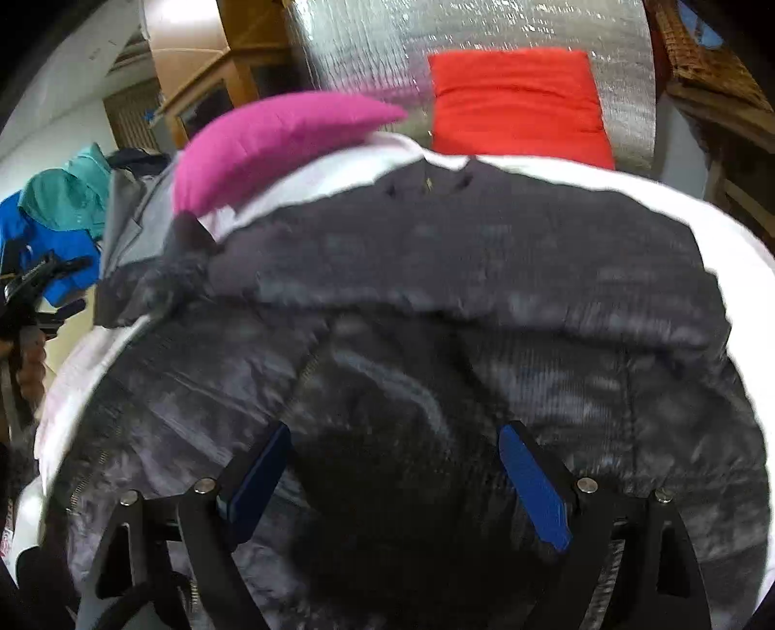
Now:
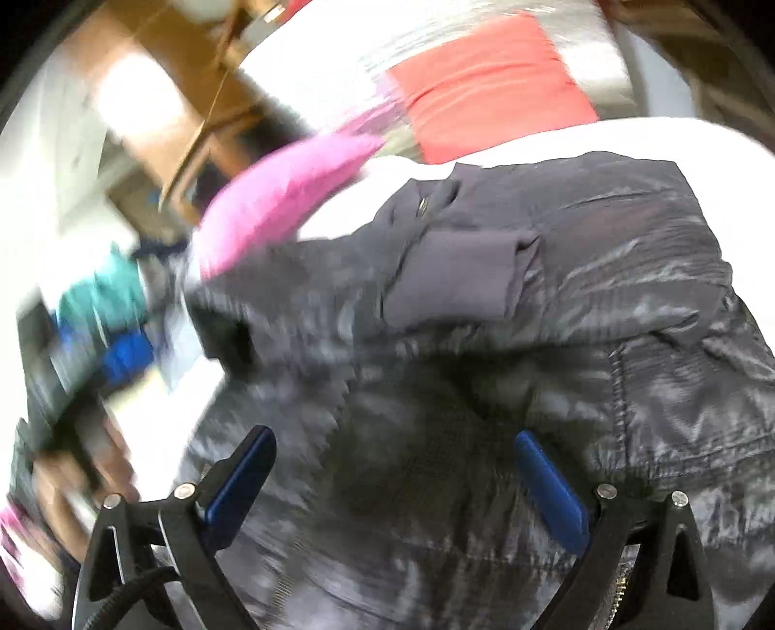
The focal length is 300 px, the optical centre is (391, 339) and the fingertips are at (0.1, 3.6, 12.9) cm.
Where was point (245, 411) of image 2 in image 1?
[183, 345]
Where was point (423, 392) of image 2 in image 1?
[411, 360]
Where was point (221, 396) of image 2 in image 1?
[159, 323]
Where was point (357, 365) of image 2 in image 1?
[332, 316]
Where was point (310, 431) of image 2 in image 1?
[260, 379]
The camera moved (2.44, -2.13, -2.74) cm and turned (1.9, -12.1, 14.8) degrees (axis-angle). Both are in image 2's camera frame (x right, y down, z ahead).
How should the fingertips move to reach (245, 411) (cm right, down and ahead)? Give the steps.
In image 1: (183, 345)
Lens distortion: too large to triangulate
Depth by eye ~ 25.9 cm
Right of the camera ~ -14.0 cm
Down from the camera ~ 6.9 cm
Offset = (right, down, depth) - fingertips = (-14.0, 6.9, 25.9) - (0.1, 3.6, 12.9) = (-14.1, 3.3, 13.0) cm
Would closing now pinch that exact spot? no
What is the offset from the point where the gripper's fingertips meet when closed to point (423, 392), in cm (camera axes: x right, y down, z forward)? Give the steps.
In image 1: (411, 360)
Lens distortion: small
Without the rotation = (411, 360) rotated by (-1.9, 12.1, -14.8) degrees = (482, 357)
Shift in x = 482 - 423 = 59 px
Pixels from centre = 482 - 391 = 91 px
Depth = (focal length * move right - pixels from centre * move ahead) / shift = (300 * 2.44 - 91 * (-2.74)) / 59 = (732 - (-249.34)) / 59 = 981.34 / 59 = 16.6 cm
Right of the camera = (x - centre x) * depth / focal length = (423 - 391) * 16.6 / 300 = 1.8 cm
Down from the camera = (y - centre y) * depth / focal length = (392 - 339) * 16.6 / 300 = 2.9 cm
Offset = (right, down, depth) - fingertips = (1.8, 2.9, 16.6) - (0.1, 3.6, 12.9) = (1.7, -0.7, 3.7) cm
Would closing now pinch that exact spot? no
